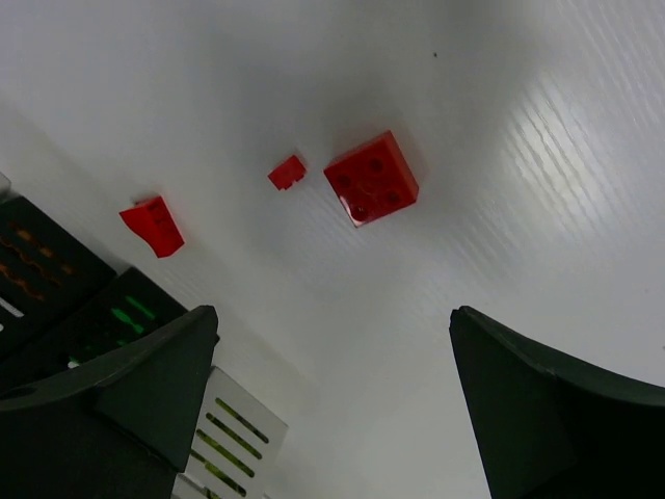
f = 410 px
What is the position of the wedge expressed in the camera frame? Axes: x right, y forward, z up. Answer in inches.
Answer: [-4.1, 8.9, 0.6]
